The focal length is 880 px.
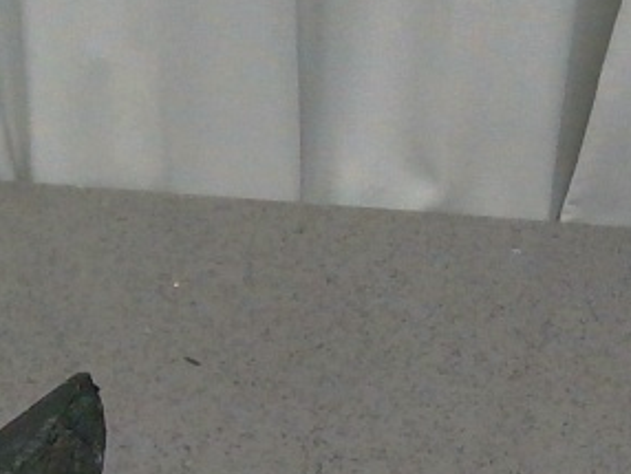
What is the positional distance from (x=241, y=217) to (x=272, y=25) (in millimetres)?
140

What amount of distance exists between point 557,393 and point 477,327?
7.0 centimetres

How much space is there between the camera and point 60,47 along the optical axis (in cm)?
62.7

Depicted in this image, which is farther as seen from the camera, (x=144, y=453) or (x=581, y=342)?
(x=581, y=342)

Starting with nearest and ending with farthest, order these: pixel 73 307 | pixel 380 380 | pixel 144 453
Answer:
1. pixel 144 453
2. pixel 380 380
3. pixel 73 307

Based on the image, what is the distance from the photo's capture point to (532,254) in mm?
617

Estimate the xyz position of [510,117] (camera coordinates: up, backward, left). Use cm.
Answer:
(8.4, -61.6, -13.9)

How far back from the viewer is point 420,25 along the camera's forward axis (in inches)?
23.30

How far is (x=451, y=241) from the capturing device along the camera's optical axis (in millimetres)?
629

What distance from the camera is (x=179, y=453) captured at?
461 mm

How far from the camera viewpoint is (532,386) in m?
0.505

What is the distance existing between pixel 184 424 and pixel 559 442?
0.203 meters

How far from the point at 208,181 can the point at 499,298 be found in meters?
0.238

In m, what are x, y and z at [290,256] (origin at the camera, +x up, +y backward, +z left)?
(-0.014, -0.609, 0.016)

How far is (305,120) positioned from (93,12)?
0.162 meters

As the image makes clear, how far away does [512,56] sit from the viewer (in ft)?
1.935

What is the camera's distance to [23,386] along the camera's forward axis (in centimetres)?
50.2

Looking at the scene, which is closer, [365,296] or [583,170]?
[365,296]

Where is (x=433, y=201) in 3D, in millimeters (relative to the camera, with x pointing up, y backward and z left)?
(27, -664, -90)

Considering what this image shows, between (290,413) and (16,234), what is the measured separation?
257mm

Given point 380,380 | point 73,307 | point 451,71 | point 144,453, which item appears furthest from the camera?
point 451,71

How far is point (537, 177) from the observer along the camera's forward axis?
63.8cm

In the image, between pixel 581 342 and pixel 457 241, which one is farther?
pixel 457 241
